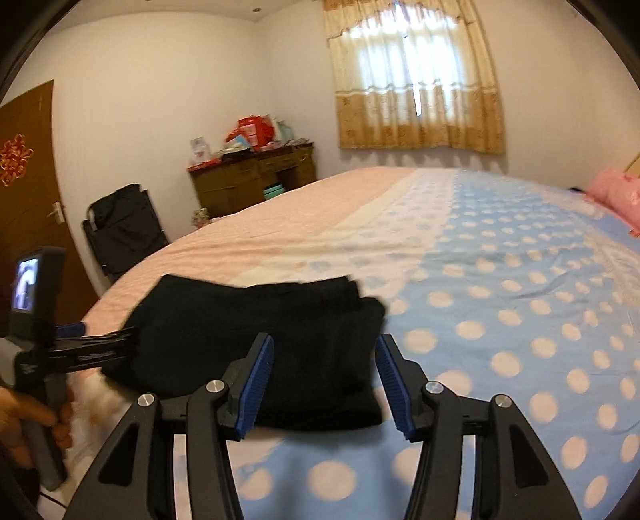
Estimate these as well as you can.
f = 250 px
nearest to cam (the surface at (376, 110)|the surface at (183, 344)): surface at (183, 344)
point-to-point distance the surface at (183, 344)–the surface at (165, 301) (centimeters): 8.0
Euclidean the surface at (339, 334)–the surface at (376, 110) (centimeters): 223.4
